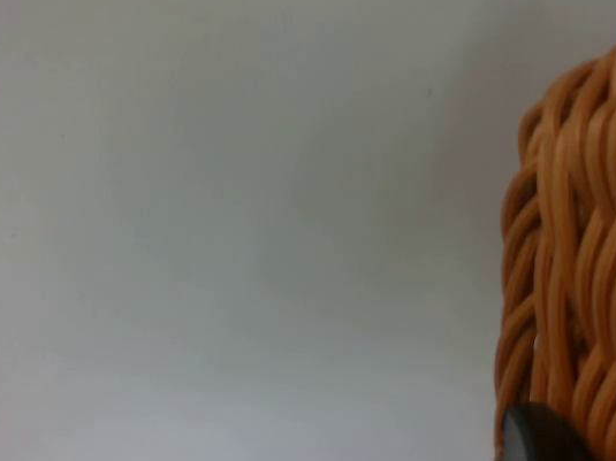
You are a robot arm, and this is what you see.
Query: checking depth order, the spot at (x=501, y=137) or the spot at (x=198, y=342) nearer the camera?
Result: the spot at (x=198, y=342)
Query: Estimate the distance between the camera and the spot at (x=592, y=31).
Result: 309 millimeters
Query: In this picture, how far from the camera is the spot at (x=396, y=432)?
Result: 300 millimeters
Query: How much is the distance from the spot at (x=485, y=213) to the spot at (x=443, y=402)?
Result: 85 millimeters
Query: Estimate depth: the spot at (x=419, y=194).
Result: 298 millimeters
